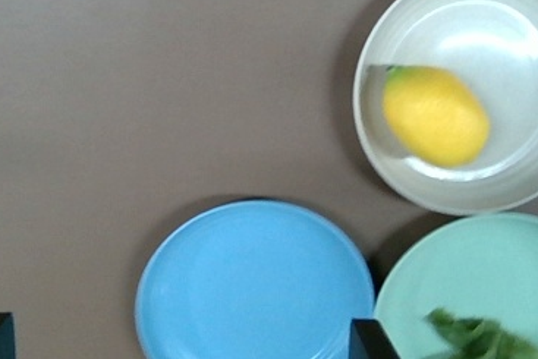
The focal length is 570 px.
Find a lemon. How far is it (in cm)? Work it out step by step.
Pixel: (437, 117)
Opposite edges: (384, 116), (487, 116)
Span in pixels = 487 − 384 = 103 px
Actual span ≈ 7.2 cm
Distance = focal length × actual span / span in pixels = 570 × 7.2 / 103 = 39.8 cm
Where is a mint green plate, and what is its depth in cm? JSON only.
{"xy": [515, 270], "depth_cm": 48.6}
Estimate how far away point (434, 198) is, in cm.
46.0
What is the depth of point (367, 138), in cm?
45.2
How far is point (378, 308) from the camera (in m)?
0.478
